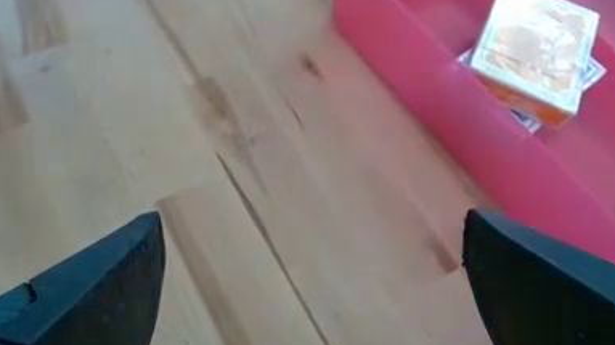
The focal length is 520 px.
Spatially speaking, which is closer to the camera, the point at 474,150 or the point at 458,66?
the point at 458,66

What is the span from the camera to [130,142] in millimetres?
300

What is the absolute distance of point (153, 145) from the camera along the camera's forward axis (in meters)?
0.301

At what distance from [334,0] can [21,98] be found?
20.6cm

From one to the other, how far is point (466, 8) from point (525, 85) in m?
0.107

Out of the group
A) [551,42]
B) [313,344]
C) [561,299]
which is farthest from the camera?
[551,42]

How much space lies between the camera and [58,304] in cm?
6.7

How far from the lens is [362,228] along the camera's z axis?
0.977ft

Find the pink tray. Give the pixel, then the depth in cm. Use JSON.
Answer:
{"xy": [537, 172], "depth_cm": 27.0}

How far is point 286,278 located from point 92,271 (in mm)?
207

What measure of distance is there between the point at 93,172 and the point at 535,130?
26.2 centimetres

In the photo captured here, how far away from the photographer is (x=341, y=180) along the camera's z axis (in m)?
0.310

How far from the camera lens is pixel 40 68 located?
313mm

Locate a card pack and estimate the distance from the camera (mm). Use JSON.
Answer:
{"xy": [540, 36], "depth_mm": 328}

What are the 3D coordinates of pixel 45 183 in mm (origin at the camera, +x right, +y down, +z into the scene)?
(-145, 6, 281)

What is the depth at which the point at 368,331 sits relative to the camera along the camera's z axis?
0.893 feet

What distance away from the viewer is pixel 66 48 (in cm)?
32.2

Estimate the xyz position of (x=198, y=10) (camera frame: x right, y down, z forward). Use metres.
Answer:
(-0.075, -0.111, 0.352)

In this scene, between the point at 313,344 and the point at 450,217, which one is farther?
the point at 450,217
